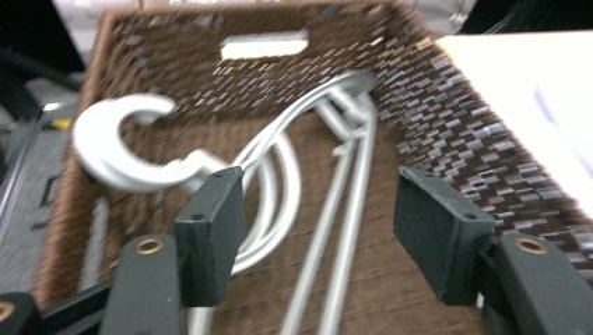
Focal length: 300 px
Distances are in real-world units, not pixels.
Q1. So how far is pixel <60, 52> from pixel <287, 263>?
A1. roughly 116.7 cm

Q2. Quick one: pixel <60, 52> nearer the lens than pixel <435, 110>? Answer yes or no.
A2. no

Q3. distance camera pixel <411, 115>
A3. roughly 28.7 cm

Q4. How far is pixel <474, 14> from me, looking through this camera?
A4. roughly 142.6 cm

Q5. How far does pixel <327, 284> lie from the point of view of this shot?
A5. roughly 23.7 cm

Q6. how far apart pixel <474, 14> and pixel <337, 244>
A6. roughly 162.8 cm

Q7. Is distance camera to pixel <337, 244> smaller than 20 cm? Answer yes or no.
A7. no

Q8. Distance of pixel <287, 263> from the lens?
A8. roughly 24.5 cm

